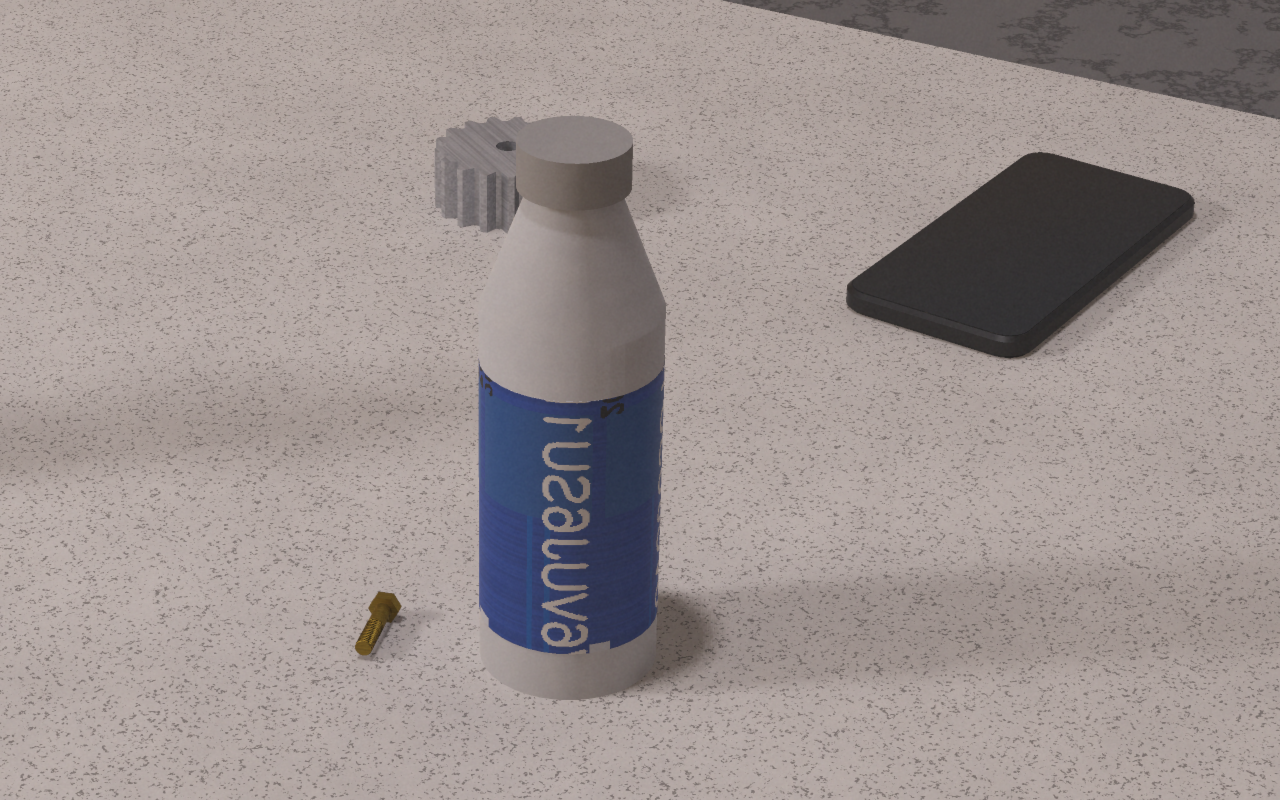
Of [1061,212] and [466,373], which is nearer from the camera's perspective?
[466,373]

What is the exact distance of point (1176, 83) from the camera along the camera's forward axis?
121.98 inches

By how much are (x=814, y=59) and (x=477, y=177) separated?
0.206m

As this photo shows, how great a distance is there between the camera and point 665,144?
117.2cm

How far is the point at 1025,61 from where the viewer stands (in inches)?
123.60

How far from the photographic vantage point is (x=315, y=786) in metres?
0.810

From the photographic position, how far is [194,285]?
1.060 metres

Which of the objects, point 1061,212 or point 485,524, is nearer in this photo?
point 485,524

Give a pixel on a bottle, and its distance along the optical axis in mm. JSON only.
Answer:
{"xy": [570, 424], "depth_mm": 805}

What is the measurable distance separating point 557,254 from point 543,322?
0.018 meters

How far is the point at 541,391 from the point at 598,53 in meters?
0.467

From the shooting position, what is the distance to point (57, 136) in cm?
116.6

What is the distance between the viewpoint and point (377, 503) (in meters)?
0.936

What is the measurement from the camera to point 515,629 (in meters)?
0.841

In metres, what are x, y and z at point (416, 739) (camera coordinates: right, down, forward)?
(-0.060, 0.091, 0.829)

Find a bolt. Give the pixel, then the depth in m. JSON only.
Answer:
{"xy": [377, 621], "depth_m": 0.868}

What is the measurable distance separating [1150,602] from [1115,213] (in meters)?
0.246

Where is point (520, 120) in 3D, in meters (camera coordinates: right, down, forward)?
(-0.044, -0.102, 1.133)

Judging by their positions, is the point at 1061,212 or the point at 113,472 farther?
the point at 1061,212
